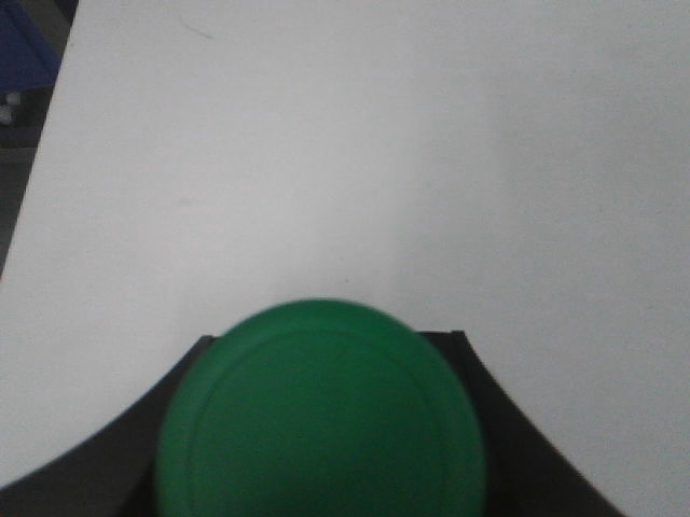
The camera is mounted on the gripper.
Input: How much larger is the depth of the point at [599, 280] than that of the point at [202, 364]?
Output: 73 mm.
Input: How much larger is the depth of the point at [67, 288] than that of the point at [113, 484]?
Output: 96 mm.
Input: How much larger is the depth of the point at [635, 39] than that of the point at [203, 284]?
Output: 25 mm.
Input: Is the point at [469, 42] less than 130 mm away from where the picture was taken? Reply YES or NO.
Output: NO.
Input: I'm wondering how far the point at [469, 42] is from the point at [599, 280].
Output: 95 mm.
